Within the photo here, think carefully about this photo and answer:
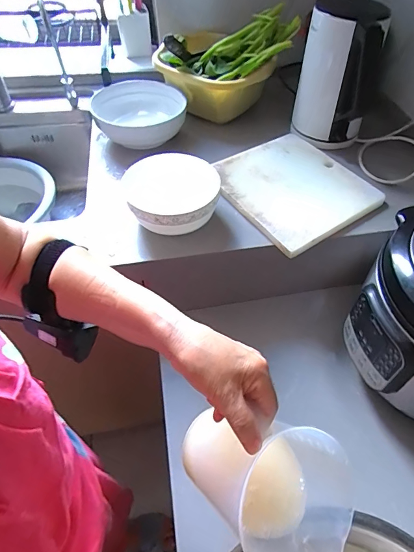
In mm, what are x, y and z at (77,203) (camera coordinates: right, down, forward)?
(-336, -194, 1006)

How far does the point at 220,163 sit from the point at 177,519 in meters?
0.560

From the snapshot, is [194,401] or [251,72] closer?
[194,401]

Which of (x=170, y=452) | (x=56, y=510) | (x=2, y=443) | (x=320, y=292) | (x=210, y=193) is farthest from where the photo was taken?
(x=320, y=292)

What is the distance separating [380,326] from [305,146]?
0.428 metres

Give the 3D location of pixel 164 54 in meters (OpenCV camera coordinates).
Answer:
(-0.091, -0.480, 0.786)

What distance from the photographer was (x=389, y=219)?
615mm

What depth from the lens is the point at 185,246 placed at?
57.3 cm

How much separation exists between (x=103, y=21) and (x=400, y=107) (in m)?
0.755

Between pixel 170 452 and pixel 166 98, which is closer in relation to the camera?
pixel 170 452

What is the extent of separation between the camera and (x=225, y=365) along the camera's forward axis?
307 millimetres

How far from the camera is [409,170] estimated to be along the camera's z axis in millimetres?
658

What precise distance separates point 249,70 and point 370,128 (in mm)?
330

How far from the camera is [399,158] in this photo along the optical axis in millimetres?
688

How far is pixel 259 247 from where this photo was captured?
0.581 metres

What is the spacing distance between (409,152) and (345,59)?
0.219 meters

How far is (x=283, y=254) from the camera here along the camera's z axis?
0.571m

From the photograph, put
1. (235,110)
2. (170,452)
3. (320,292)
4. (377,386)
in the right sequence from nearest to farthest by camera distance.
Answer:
(377,386)
(170,452)
(320,292)
(235,110)

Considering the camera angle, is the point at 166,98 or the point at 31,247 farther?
the point at 166,98

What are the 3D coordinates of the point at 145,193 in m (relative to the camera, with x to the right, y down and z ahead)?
(-0.111, -0.155, 0.695)

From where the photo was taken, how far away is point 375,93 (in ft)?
2.468

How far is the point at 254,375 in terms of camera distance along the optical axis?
1.018ft

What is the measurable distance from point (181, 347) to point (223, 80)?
59.3cm
